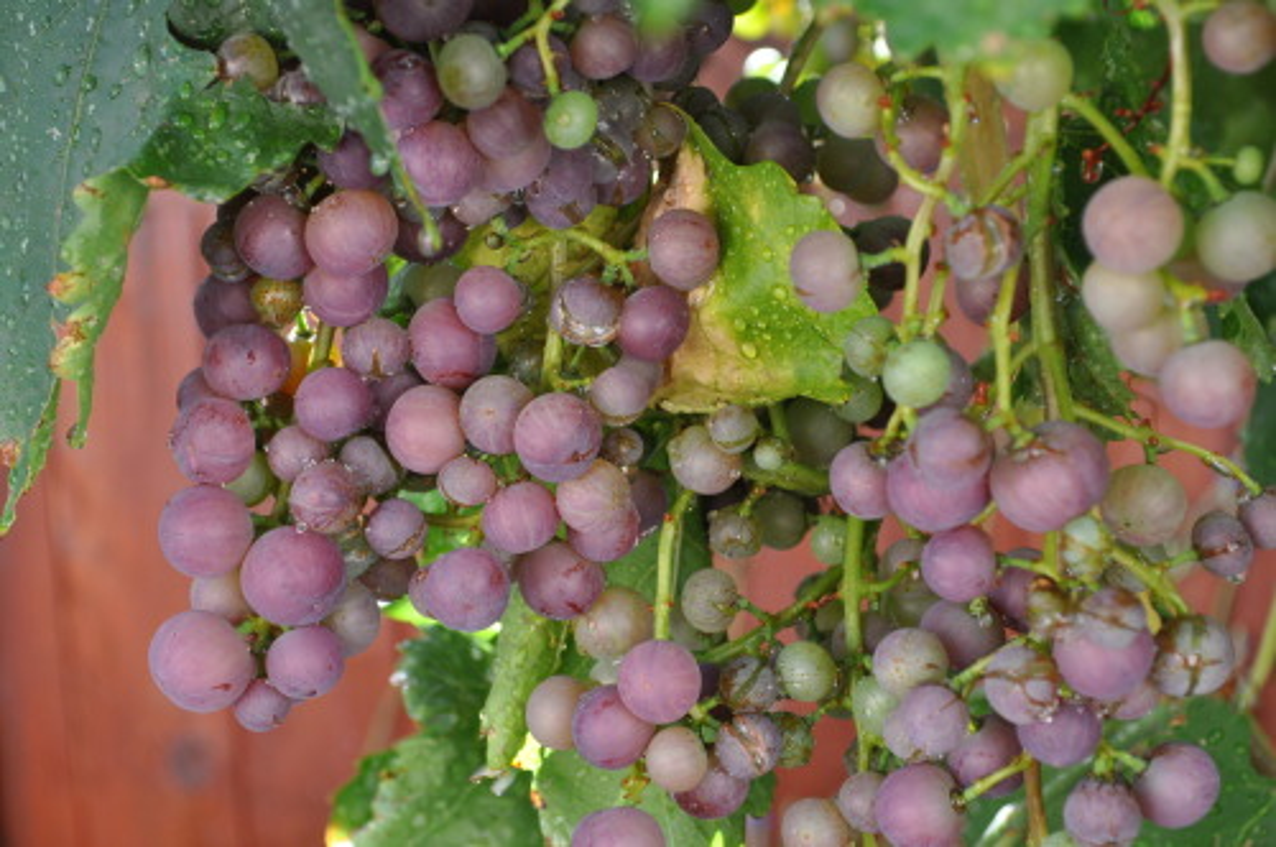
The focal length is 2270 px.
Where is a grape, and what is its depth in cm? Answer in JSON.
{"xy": [1050, 478], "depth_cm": 30.5}
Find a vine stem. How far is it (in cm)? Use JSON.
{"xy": [1045, 264], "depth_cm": 33.3}
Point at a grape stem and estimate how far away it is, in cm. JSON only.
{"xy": [1170, 445], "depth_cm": 34.0}
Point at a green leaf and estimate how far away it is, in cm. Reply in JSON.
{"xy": [754, 292], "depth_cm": 36.1}
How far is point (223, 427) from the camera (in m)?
0.36
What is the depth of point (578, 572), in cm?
36.2
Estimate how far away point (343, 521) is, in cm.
35.2
